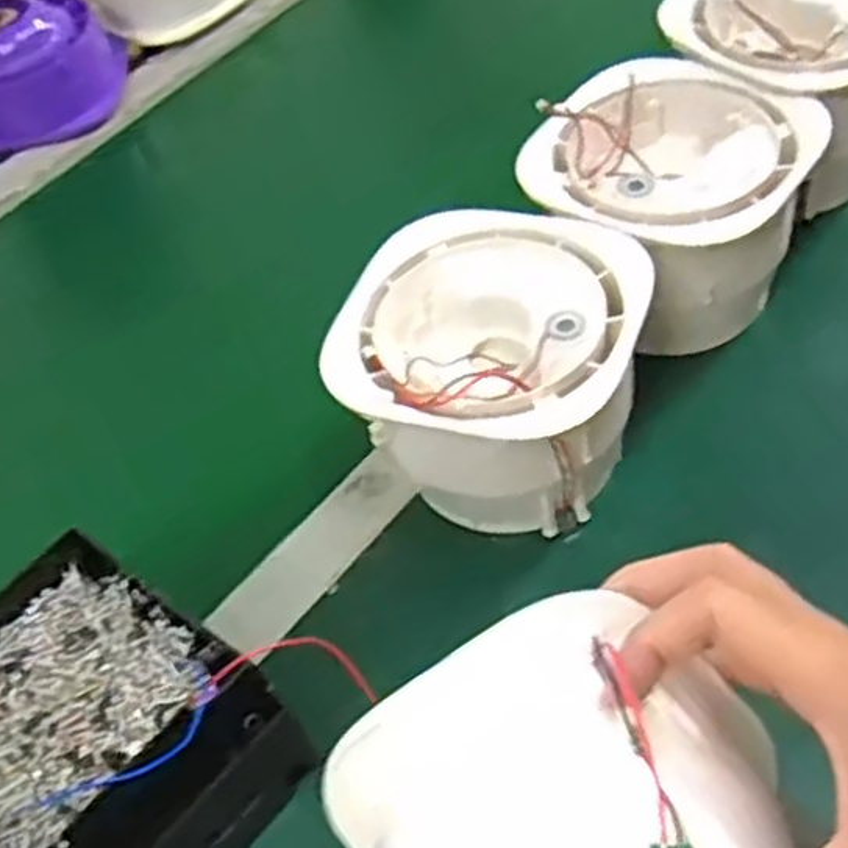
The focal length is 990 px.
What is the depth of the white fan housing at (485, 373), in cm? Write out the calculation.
Endpoints: (318, 371), (633, 371)
True size ≈ 15.7 cm
Size in the image = 633 - 318 = 315 px
Depth = focal length × true size / size in the image = 990 × 15.7 / 315 = 49.3 cm
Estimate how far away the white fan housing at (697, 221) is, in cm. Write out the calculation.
Endpoints: (515, 157), (822, 157)
True size ≈ 16.6 cm
Size in the image = 822 - 515 = 307 px
Depth = focal length × true size / size in the image = 990 × 16.6 / 307 = 53.5 cm
